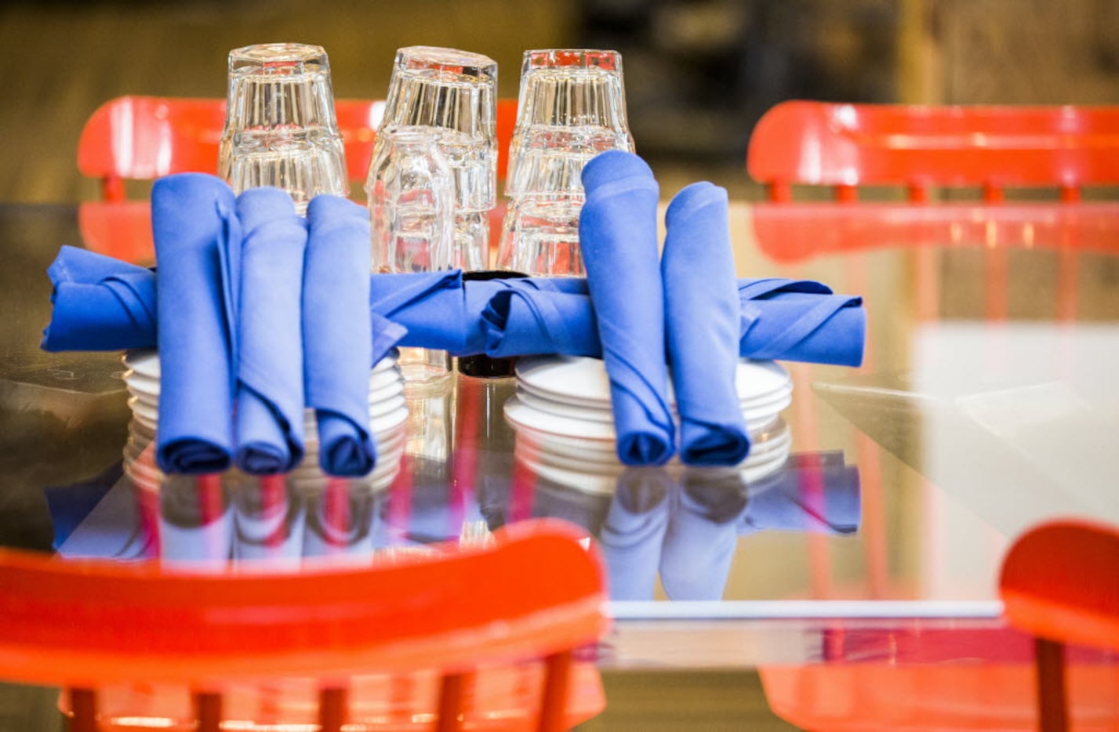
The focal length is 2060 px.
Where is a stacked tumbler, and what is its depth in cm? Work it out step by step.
Position in the image: (557, 154)
Edge pixels: (528, 273), (584, 52)
Span in pixels = sqrt((584 - 528)^2 + (273 - 52)^2) = 228 px
Physical span: about 16.0 cm
Depth = focal length * physical span / span in pixels = 2060 * 16.0 / 228 = 144.6 cm
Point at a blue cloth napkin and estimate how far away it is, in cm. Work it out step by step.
Position in the image: (761, 322)
Edge pixels: (482, 322), (865, 322)
Span in pixels = 865 - 482 = 383 px
Physical span: about 24.1 cm
Depth = focal length * physical span / span in pixels = 2060 * 24.1 / 383 = 129.6 cm
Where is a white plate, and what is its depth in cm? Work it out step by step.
Position in the image: (605, 428)
Edge pixels: (509, 422), (786, 406)
Span in pixels = sqrt((786 - 509)^2 + (422 - 406)^2) = 277 px
Physical span: about 17.0 cm
Depth = focal length * physical span / span in pixels = 2060 * 17.0 / 277 = 126.4 cm
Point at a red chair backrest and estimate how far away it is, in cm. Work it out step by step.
Position in the image: (198, 136)
Edge pixels: (81, 143), (514, 123)
Span in pixels = sqrt((514 - 81)^2 + (143 - 123)^2) = 433 px
Physical span: about 42.6 cm
Depth = focal length * physical span / span in pixels = 2060 * 42.6 / 433 = 202.7 cm
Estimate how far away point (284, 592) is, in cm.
91.2
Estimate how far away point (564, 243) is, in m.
1.41
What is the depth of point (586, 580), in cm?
93.3
